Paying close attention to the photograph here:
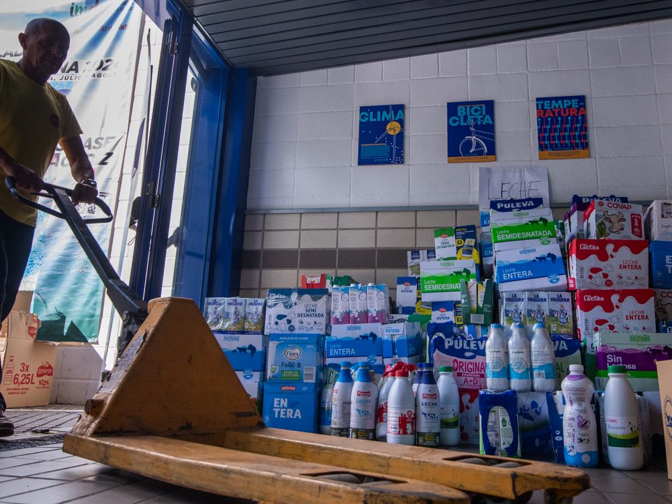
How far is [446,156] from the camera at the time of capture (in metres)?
3.73

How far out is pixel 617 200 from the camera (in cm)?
274

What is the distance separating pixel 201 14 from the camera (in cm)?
376

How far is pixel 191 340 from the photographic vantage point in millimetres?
1752

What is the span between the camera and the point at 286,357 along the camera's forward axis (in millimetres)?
2848

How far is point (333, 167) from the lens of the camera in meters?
3.99

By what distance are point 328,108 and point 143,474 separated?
3.26 metres

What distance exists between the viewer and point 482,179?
141 inches

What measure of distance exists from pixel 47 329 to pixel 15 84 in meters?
2.15

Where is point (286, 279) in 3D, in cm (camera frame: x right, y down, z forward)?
(-33, 19, 393)

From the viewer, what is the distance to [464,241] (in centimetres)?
327

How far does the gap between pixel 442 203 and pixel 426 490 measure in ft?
9.67

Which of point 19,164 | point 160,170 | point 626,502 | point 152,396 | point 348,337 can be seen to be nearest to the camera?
point 626,502

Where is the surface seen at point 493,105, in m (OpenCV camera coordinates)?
(1.14, -1.05, 3.71)

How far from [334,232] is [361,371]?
1.74 metres

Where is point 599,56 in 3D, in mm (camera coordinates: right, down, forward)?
(1881, -1394, 3579)

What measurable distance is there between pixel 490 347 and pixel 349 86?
101 inches

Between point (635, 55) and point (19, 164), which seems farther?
point (635, 55)

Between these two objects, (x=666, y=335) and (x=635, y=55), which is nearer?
(x=666, y=335)

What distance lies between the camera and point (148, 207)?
327cm

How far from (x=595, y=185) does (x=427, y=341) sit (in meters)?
1.72

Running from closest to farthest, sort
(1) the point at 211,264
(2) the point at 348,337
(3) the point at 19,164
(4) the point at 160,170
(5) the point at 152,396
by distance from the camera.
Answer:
1. (5) the point at 152,396
2. (3) the point at 19,164
3. (2) the point at 348,337
4. (4) the point at 160,170
5. (1) the point at 211,264

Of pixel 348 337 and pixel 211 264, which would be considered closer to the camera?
pixel 348 337
